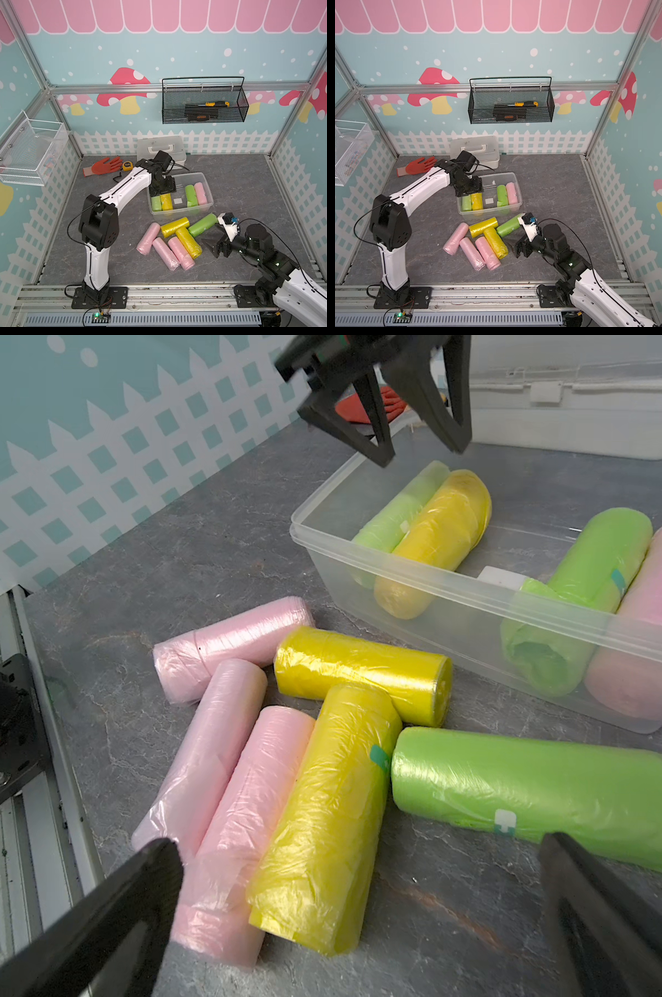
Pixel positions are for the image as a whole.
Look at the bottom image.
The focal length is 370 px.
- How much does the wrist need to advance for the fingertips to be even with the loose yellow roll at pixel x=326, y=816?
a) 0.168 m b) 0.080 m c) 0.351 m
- b
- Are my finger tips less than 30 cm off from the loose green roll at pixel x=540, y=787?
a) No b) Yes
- b
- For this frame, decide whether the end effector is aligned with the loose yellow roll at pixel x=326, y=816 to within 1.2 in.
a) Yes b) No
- b
